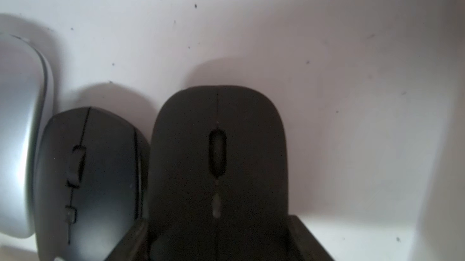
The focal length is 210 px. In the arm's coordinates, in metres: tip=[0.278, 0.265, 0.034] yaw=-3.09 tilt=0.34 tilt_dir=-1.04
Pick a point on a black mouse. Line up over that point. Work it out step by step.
Black mouse: at (217, 197)
Where the gripper would land: (215, 234)
Offset right in the picture ≈ 0.002 m
Offset up in the picture ≈ 0.024 m
Picture right, in the arm's axes = (cos(yaw), sin(yaw)) = (cos(-3.09), sin(-3.09)) = (-0.999, -0.052)
Picture up, in the arm's axes = (-sin(yaw), cos(yaw)) = (0.052, -0.999)
Move = offset right * picture right + offset up * picture up = 0.002 * (-0.999, -0.052) + 0.024 * (0.052, -0.999) = (-0.001, -0.024) m
New position = tip + move = (0.278, 0.265) + (-0.001, -0.024) = (0.277, 0.241) m
Distance to move = sqrt((-0.001)^2 + (-0.024)^2) = 0.024 m
Lined up before the move (within 0.02 m)? 0.024 >= 0.02, so no
